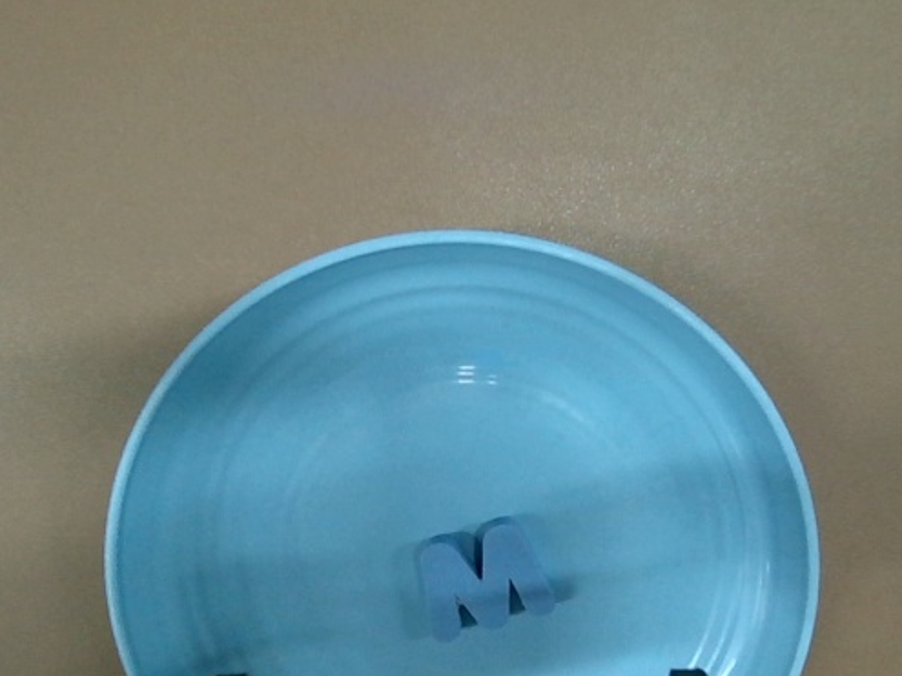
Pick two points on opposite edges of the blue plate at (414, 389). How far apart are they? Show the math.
Real size: about 19.1 cm
Edge pixels: (108, 544), (815, 544)
Size in the image = 815 - 108 = 707 px
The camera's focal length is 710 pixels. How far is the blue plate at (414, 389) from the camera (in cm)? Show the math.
Distance = focal length * real size / size in the image = 710 * 19.1 / 707 = 19.2 cm
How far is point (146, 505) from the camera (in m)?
0.19
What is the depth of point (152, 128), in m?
0.20
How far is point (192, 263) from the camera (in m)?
0.20
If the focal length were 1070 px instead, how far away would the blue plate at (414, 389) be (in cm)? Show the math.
Distance = focal length * real size / size in the image = 1070 * 19.1 / 707 = 28.9 cm
